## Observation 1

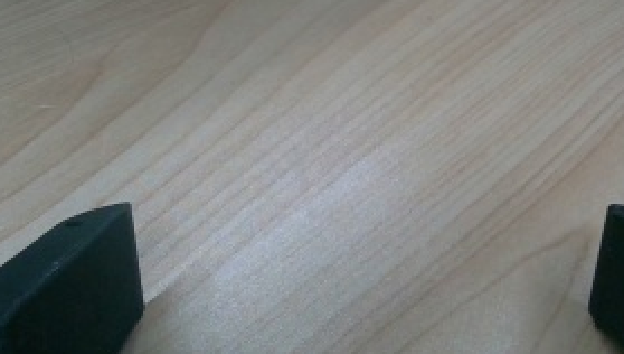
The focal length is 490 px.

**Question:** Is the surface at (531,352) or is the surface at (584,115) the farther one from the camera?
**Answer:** the surface at (584,115)

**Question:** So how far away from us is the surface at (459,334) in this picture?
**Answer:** 86 mm

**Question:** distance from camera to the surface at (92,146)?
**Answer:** 115 mm

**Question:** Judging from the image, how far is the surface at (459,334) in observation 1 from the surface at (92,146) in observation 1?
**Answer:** 91 mm

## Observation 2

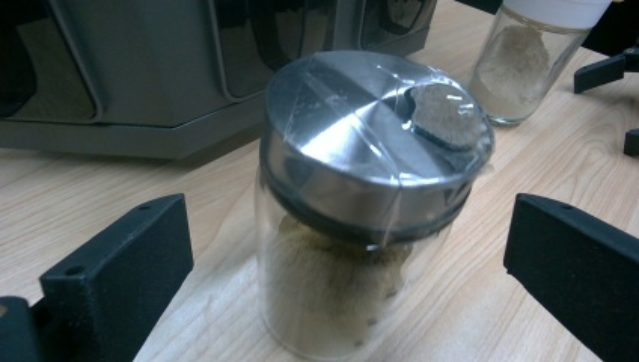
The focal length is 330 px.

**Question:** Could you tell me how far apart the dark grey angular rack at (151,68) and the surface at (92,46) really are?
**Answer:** 21 mm

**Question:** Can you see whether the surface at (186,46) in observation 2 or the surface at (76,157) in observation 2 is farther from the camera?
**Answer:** the surface at (76,157) in observation 2

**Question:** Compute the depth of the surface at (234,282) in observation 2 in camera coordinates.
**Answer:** 130 mm

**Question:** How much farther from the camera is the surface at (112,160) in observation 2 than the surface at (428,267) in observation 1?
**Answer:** 73 mm

